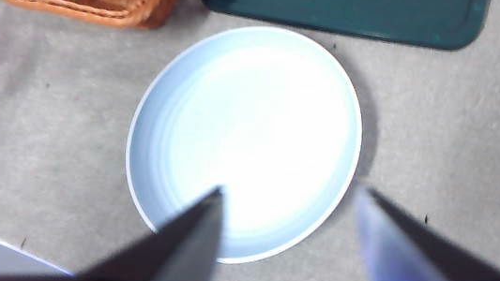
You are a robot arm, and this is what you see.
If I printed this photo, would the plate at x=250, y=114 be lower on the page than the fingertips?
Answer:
No.
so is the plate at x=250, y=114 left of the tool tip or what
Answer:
yes
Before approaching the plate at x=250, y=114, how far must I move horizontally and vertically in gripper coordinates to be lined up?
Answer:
It's 0.037 meters to the left and 0.064 meters down in the gripper's frame.
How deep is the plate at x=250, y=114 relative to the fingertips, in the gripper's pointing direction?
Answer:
Around 0.245 meters to go.
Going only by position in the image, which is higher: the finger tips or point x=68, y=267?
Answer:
In the image, the finger tips appear higher than point x=68, y=267.
